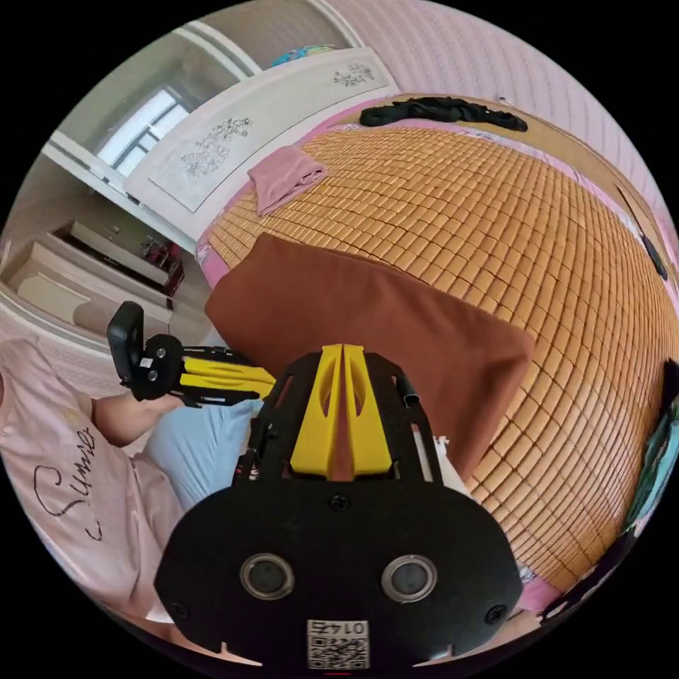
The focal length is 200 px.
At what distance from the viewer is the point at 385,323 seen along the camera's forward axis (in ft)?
0.773

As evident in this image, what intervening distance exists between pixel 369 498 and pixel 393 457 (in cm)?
1.9

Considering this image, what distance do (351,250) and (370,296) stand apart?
0.373 ft

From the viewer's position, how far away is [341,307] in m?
0.265

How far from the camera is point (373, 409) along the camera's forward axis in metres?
0.078

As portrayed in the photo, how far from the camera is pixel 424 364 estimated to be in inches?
8.16

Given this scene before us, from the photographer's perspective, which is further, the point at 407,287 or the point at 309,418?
the point at 407,287

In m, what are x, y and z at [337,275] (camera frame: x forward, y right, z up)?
(0.282, -0.006, 0.105)

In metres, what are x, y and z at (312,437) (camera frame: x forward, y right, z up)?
(0.068, -0.011, -0.033)

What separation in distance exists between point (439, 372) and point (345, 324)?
128mm

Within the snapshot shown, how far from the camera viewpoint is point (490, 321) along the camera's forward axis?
0.615ft

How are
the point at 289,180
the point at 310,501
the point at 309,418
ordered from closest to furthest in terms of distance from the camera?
the point at 310,501, the point at 309,418, the point at 289,180

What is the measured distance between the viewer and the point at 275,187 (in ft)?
1.550

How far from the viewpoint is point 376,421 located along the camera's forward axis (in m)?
0.073

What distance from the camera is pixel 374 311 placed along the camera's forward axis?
0.244 metres

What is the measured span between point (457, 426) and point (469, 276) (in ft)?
0.613

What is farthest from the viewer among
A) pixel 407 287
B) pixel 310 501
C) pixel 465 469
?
pixel 407 287

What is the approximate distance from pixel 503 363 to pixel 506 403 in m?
0.043

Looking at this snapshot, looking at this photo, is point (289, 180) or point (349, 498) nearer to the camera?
point (349, 498)

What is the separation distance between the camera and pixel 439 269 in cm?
24.2

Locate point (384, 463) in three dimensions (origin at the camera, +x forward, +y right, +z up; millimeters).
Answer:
(59, 14, -39)

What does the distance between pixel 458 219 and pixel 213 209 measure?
1042 millimetres
